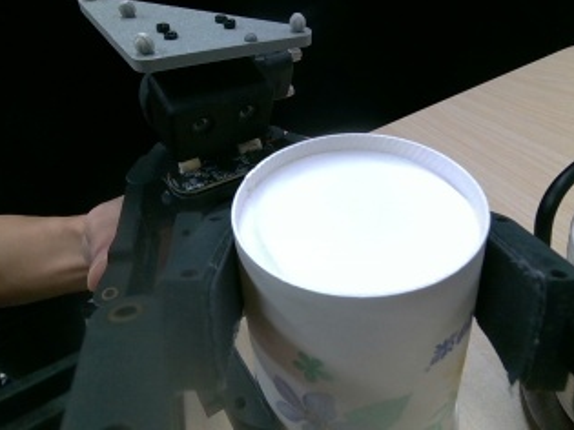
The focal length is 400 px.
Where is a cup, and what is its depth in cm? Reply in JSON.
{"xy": [359, 215], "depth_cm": 8.5}
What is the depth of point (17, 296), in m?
0.320
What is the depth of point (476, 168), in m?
0.388
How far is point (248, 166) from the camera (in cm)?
16.7
